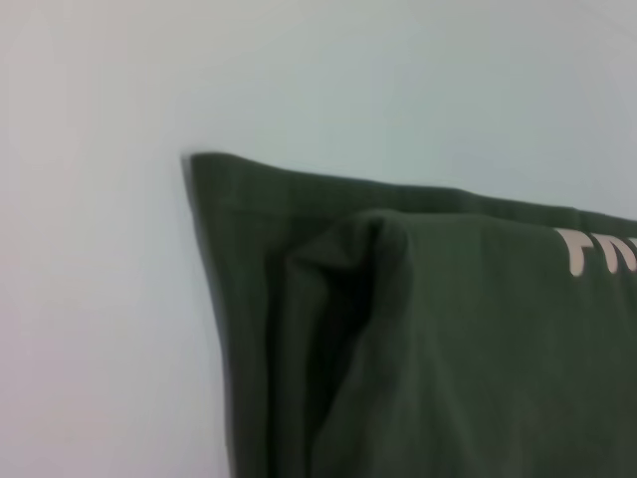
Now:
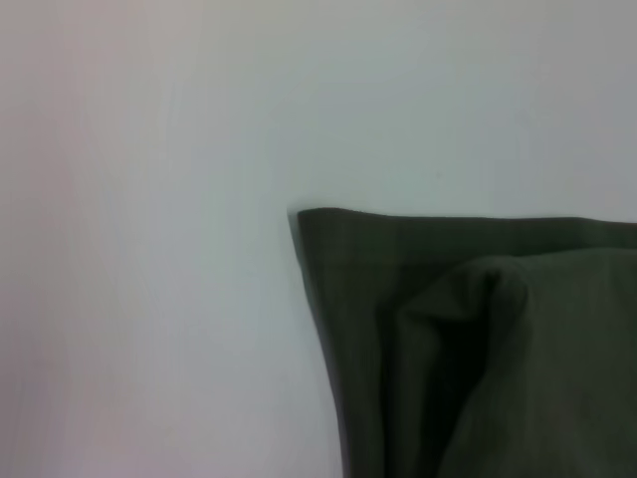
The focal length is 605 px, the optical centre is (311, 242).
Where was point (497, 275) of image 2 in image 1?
[380, 223]
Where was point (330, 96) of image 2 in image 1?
[229, 45]
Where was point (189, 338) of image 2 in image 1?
[68, 269]
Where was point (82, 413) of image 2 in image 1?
out of view
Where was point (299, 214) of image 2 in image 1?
[191, 157]
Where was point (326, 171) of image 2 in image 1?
[222, 119]
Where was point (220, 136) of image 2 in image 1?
[111, 69]
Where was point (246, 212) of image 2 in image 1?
[135, 149]
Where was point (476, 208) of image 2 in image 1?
[365, 171]
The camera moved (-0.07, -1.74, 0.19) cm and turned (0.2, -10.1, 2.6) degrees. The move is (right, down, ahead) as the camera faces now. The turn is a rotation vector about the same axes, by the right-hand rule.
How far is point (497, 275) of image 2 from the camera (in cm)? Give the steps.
Match in image 1: (380, 223)
Lens distortion: small
With the camera's turn undone = (380, 223) rotated by (-0.2, 10.1, -2.6) degrees = (490, 219)
Disparity in y = 219 - 275 = -56 px
Pixels from centre = 219 - 242 = -23 px
Depth = (focal length * move down - pixels from centre * move ahead) / disparity = (605 * (-1.74) - (-23) * 0.19) / (-56) = (-1052.7 - (-4.37)) / (-56) = -1048.33 / (-56) = 18.7 cm
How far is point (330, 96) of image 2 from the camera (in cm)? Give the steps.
Match in image 1: (229, 45)
Lens distortion: small
With the camera's turn undone = (229, 45) rotated by (-0.2, 10.1, -2.6) degrees = (327, 51)
Disparity in y = 51 - 96 = -45 px
Pixels from centre = 51 - 242 = -191 px
Depth = (focal length * move down - pixels from centre * move ahead) / disparity = (605 * (-1.74) - (-191) * 0.19) / (-45) = (-1052.7 - (-36.29)) / (-45) = -1016.41 / (-45) = 22.6 cm
